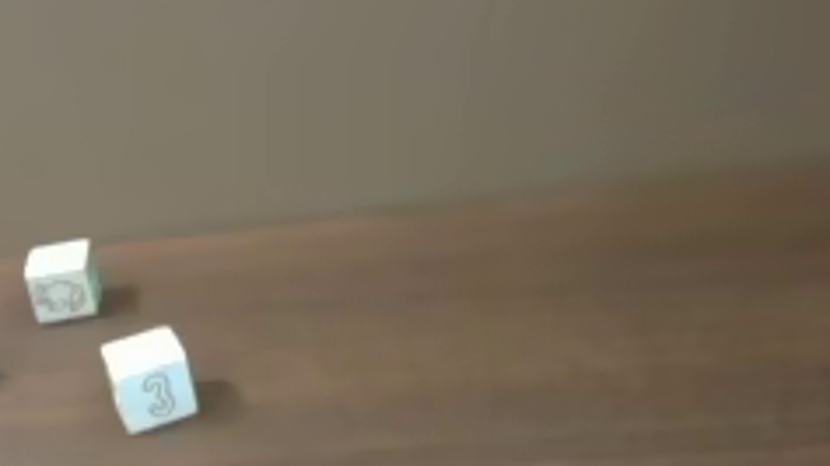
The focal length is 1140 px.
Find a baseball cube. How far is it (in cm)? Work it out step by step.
Pixel: (148, 362)
Endpoints: (137, 334), (163, 421)
Span in the image = √((163 − 137)² + (421 − 334)²) = 91 px
Actual span ≈ 3.8 cm
Depth = focal length × actual span ÷ span in the image = 1140 × 3.8 ÷ 91 = 47.6 cm
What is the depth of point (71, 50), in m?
0.611
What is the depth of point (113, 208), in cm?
65.2
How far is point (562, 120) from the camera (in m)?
0.623
